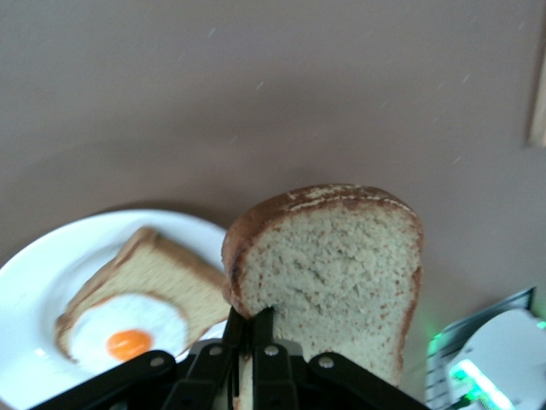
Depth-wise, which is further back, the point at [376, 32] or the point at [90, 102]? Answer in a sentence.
That's the point at [376, 32].
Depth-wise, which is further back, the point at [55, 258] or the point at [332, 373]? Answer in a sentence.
That's the point at [55, 258].
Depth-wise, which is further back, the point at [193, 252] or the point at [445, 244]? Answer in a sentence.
That's the point at [445, 244].
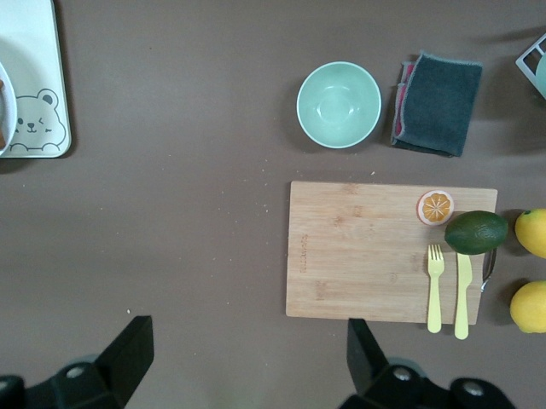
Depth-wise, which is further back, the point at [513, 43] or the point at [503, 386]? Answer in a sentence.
That's the point at [503, 386].
